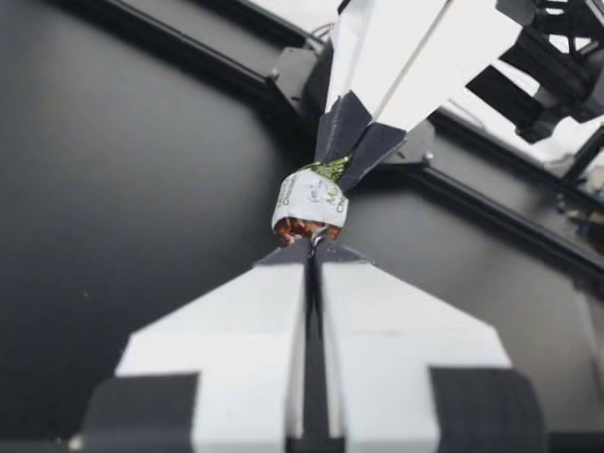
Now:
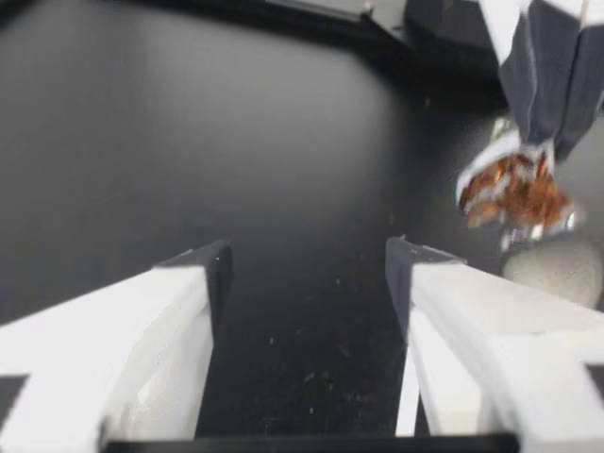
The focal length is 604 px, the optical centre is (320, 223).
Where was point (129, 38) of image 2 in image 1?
[45, 37]
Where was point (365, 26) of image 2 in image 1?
[268, 89]
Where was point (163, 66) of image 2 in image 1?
[73, 73]
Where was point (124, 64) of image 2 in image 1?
[34, 61]
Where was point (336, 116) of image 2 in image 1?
[225, 162]
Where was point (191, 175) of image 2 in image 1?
[79, 182]
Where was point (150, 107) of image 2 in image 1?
[52, 108]
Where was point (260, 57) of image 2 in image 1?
[167, 90]
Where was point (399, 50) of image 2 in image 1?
[293, 118]
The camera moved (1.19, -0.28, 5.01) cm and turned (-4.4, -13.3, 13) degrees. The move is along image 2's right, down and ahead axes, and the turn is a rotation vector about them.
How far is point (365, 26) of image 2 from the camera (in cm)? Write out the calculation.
In image 1: (268, 89)
Lens distortion: small
With the camera's turn undone = (268, 89) rotated by (4.4, 13.3, -13) degrees = (373, 39)
Shift in y = 39 - 26 = 13 px
Pixels from centre = 39 - 223 = -184 px
Depth = (focal length * move down - pixels from centre * move ahead) / shift = (604 * (-0.28) - (-184) * 5.01) / 13 = (-169.12 - (-921.84)) / 13 = 752.72 / 13 = 57.9 cm
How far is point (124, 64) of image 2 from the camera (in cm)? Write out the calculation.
In image 1: (34, 61)
Lens distortion: small
With the camera's turn undone = (34, 61) rotated by (4.4, 13.3, -13) degrees = (155, 76)
Shift in x = 155 - 124 = 31 px
Pixels from centre = 155 - 320 = -165 px
Depth = (focal length * move right - pixels from centre * move ahead) / shift = (604 * 1.19 - (-165) * 5.01) / 31 = (718.76 - (-826.65)) / 31 = 1545.41 / 31 = 49.9 cm
